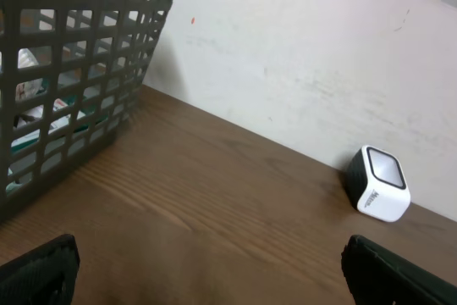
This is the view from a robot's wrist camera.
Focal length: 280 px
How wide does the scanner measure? 127 millimeters
